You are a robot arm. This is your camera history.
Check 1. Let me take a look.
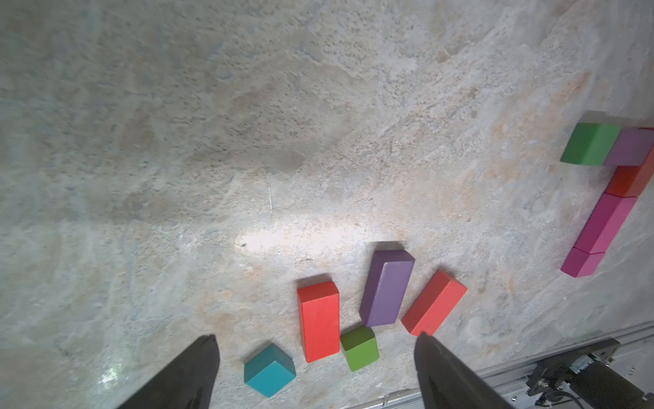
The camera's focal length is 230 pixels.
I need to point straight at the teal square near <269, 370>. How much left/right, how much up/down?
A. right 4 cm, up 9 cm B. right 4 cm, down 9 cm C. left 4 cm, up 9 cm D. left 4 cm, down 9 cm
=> D.
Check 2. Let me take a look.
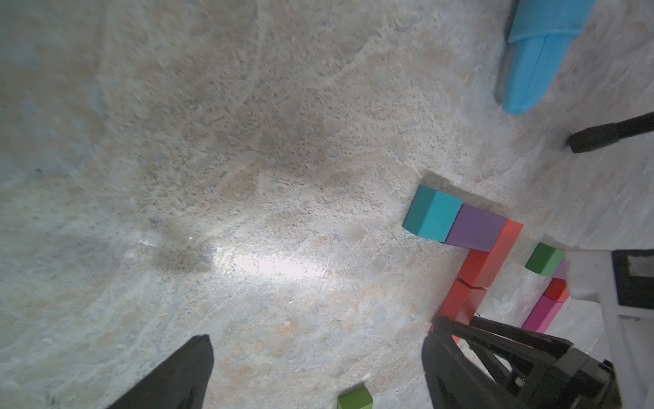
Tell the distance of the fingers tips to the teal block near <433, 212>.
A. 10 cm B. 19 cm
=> A.
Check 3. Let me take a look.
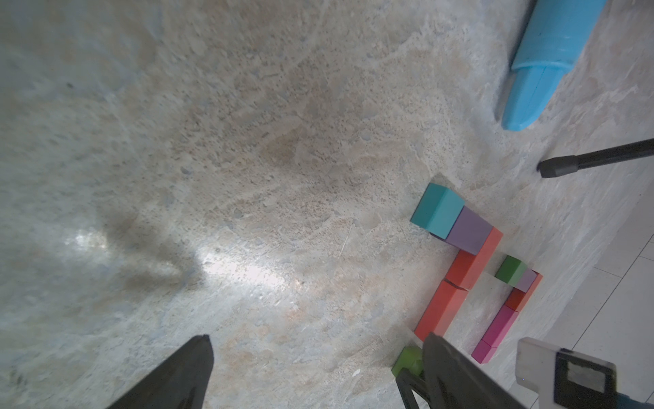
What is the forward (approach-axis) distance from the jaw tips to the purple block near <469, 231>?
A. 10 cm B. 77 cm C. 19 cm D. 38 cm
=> A.
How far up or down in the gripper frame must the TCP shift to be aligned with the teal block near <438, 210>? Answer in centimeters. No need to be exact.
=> up 2 cm
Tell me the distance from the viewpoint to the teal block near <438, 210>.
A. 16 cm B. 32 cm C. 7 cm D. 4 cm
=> A.
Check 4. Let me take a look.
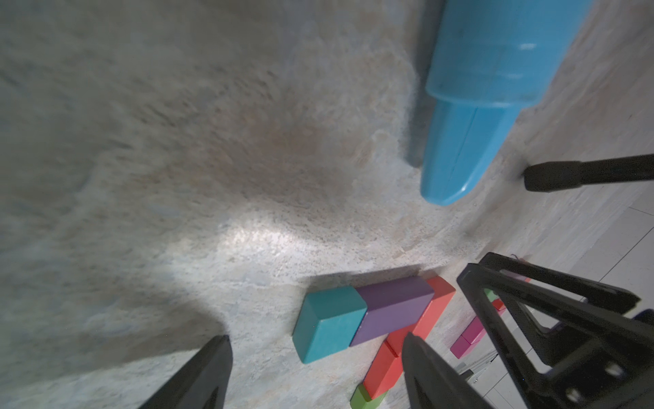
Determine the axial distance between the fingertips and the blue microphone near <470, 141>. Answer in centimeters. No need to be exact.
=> 1 cm
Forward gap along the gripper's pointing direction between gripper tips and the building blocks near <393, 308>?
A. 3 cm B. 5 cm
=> A.
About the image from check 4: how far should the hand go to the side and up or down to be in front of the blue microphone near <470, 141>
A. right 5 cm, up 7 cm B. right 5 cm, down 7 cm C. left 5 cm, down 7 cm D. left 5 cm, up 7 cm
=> A.
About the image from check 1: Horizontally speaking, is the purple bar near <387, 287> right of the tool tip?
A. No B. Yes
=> B.
